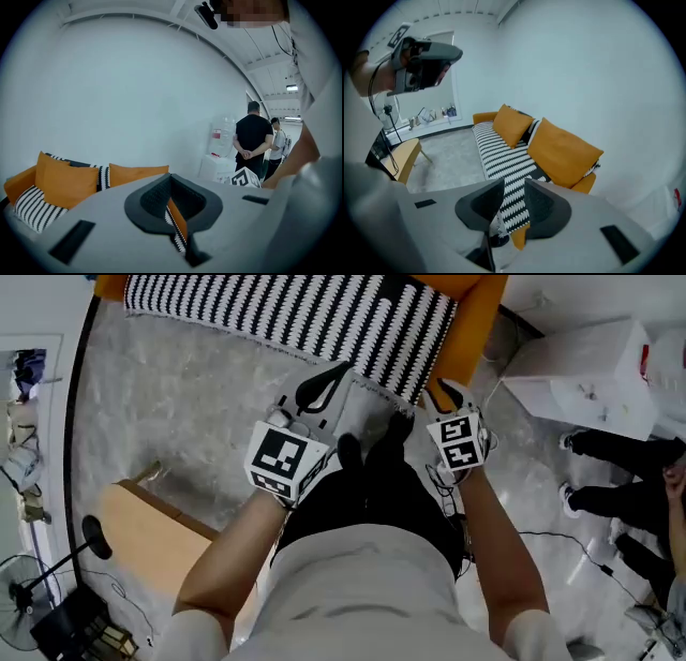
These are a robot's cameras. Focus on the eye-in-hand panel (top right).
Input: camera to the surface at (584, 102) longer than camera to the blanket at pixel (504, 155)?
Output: no
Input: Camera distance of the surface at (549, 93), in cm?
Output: 72.8 cm
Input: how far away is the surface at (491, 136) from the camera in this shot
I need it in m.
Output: 1.047 m
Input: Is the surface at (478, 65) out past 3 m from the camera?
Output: no
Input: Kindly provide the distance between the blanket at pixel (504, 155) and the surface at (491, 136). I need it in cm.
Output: 39.4 cm
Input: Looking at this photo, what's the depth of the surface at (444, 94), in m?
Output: 1.486 m
